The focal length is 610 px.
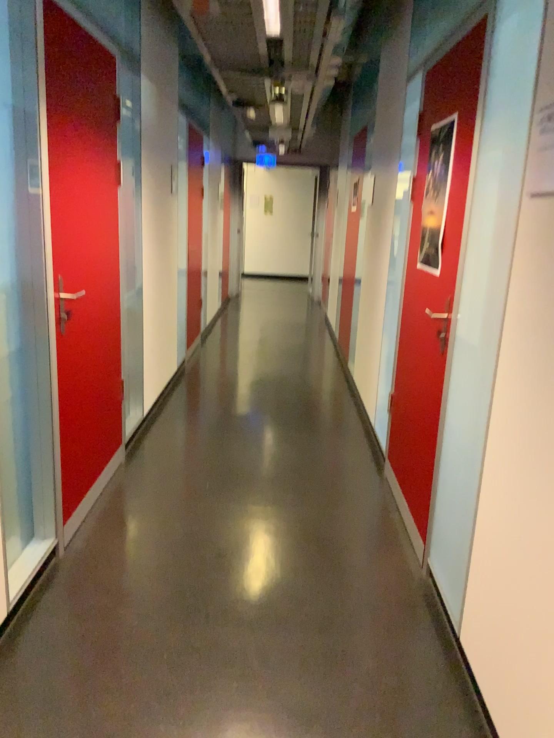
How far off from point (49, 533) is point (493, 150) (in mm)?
2118

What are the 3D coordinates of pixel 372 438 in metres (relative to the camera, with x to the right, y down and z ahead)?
(0.62, 0.50, 3.96)

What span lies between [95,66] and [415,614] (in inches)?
102

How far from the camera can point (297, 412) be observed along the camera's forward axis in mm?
4535

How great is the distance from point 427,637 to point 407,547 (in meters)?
0.58

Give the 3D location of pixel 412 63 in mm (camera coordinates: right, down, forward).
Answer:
(728, -1586, 3271)

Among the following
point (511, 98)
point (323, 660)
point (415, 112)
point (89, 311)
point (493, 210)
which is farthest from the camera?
point (415, 112)

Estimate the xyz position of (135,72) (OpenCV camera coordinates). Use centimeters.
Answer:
(-79, -162, 344)

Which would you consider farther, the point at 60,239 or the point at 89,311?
the point at 89,311

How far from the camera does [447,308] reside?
254 centimetres

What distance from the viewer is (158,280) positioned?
13.5 ft

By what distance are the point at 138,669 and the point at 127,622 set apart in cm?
24

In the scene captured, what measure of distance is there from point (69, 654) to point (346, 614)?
97 centimetres

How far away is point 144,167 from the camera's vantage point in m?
3.72

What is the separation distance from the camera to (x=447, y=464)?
231 centimetres

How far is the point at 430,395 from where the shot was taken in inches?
107

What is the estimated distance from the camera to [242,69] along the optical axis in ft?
13.0

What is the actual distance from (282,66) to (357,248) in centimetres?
161

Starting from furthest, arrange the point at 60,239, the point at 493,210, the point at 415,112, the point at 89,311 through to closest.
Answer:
the point at 415,112 > the point at 89,311 > the point at 60,239 > the point at 493,210

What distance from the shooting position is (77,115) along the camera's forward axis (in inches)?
95.3

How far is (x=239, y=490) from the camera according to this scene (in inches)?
128

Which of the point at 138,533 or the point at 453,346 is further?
the point at 138,533

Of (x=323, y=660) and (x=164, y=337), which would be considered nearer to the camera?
(x=323, y=660)
